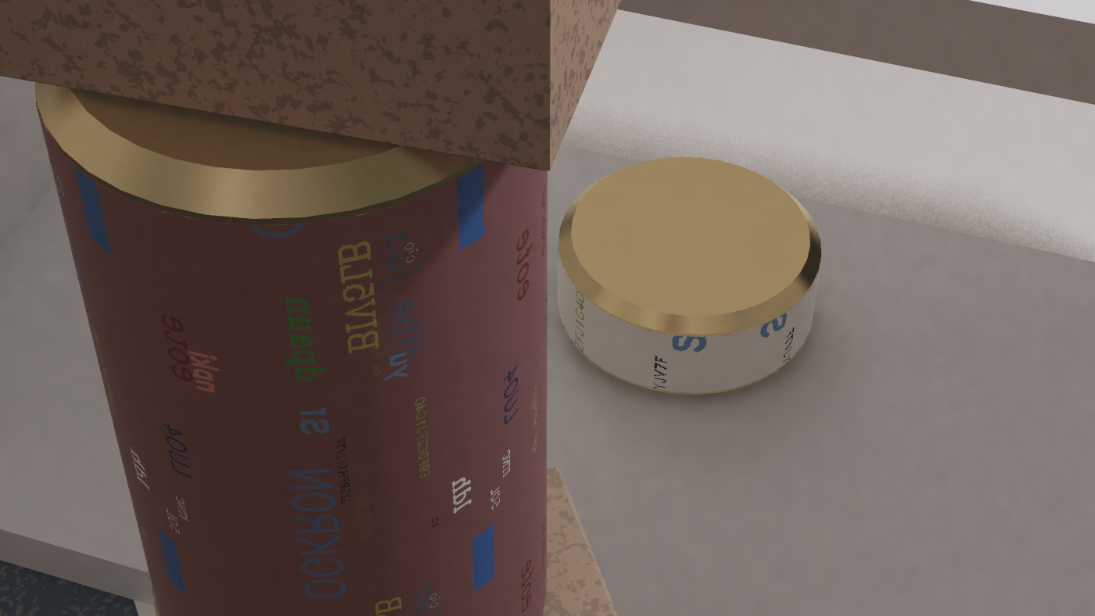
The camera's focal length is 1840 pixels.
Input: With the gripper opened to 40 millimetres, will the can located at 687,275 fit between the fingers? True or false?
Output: False
